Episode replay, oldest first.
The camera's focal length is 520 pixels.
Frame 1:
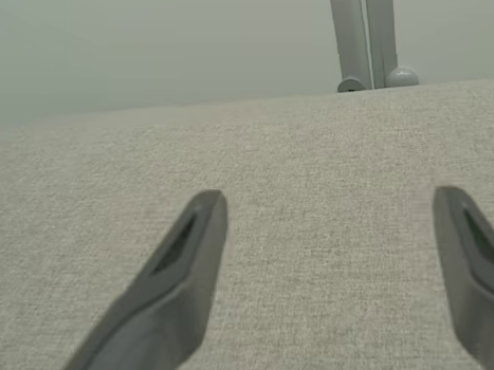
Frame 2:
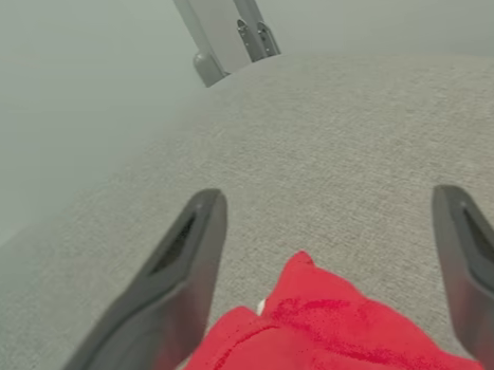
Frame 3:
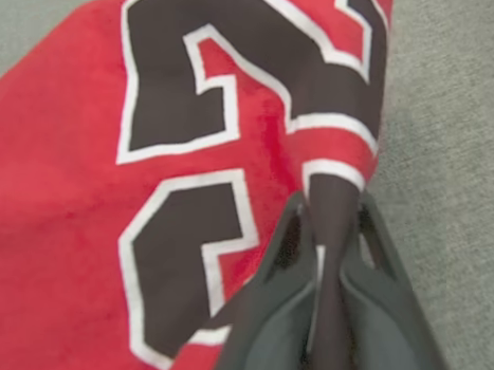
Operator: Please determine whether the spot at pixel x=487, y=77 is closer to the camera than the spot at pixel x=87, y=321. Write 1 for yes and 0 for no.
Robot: 0
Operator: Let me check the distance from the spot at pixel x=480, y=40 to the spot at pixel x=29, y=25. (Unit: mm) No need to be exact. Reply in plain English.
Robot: Going straight from the spot at pixel x=480, y=40 to the spot at pixel x=29, y=25 covers 241 millimetres.
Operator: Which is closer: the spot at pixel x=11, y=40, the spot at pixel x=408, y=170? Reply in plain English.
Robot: Weighing the spot at pixel x=11, y=40 against the spot at pixel x=408, y=170 for camera distance, the nearer is the spot at pixel x=408, y=170.
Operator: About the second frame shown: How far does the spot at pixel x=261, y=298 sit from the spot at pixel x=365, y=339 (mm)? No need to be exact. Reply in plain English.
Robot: A straight line from the spot at pixel x=365, y=339 to the spot at pixel x=261, y=298 would be 77 millimetres long.
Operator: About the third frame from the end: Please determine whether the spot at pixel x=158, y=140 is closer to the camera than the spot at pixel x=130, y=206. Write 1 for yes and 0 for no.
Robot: 0
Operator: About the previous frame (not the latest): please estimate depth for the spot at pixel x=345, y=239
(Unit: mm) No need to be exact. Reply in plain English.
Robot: The depth at the spot at pixel x=345, y=239 is 274 millimetres.
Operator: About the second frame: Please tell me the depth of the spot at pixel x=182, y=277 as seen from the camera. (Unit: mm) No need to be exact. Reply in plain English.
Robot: The depth of the spot at pixel x=182, y=277 is 85 millimetres.
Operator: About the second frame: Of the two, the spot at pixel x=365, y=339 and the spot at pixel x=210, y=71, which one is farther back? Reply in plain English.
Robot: Given the spot at pixel x=365, y=339 and the spot at pixel x=210, y=71, the farther one from the lens is the spot at pixel x=210, y=71.
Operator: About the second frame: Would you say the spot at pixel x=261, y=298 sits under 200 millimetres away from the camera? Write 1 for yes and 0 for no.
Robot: 0
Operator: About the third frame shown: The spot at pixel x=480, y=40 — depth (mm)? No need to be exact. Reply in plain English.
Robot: The z-distance from the camera to the spot at pixel x=480, y=40 is 183 millimetres.
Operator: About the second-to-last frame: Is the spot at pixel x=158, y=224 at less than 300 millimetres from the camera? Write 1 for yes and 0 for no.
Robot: 0
